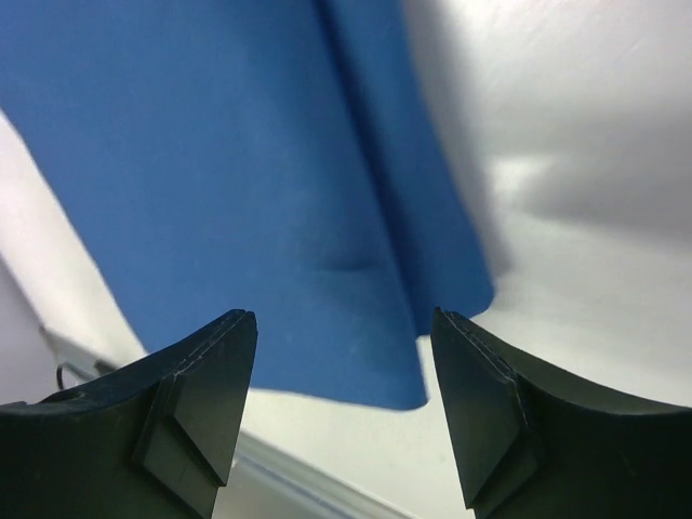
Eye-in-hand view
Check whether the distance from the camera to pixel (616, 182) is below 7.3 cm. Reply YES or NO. NO
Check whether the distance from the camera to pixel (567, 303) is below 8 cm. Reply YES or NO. NO
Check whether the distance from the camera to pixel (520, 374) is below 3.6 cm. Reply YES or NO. NO
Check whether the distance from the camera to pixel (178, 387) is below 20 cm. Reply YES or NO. YES
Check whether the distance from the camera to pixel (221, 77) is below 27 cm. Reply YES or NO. YES
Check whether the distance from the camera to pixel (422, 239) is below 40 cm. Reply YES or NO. YES
